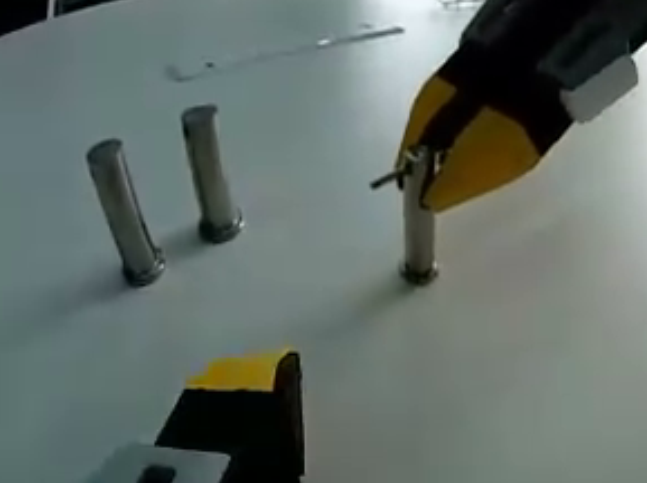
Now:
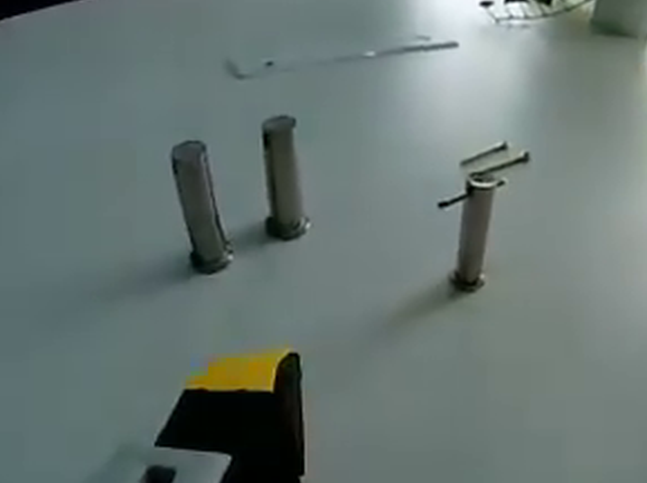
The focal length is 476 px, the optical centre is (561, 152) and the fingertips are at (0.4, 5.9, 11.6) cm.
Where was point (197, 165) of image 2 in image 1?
[115, 165]
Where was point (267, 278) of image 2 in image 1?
[205, 284]
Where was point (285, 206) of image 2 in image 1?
[214, 206]
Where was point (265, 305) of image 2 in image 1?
[205, 312]
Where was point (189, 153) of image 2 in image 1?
[106, 153]
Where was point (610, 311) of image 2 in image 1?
[577, 292]
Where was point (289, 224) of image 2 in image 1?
[221, 225]
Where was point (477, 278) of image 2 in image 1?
[430, 268]
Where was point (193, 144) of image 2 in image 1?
[110, 143]
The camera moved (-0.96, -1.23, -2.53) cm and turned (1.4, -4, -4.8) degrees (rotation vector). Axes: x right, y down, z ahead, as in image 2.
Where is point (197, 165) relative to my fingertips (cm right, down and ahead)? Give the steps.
In image 1: (115, 165)
Lens distortion: too large to triangulate
Depth ~ 16.6 cm
Right of the camera ~ -16.1 cm
Down from the camera ~ 0.6 cm
Offset = (right, down, depth) - fingertips = (-16.1, 0.6, 16.6) - (0.4, 5.9, 11.6) = (-16.5, -5.3, 5.0) cm
Between the fingers? no
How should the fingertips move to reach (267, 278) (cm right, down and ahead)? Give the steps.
In image 1: (205, 284)
Lens distortion: too large to triangulate
Depth ~ 19.7 cm
Right of the camera ~ -14.5 cm
Down from the camera ~ 6.2 cm
Offset = (right, down, depth) - fingertips = (-14.5, 6.2, 19.7) - (0.4, 5.9, 11.6) = (-14.9, 0.3, 8.1) cm
Between the fingers? no
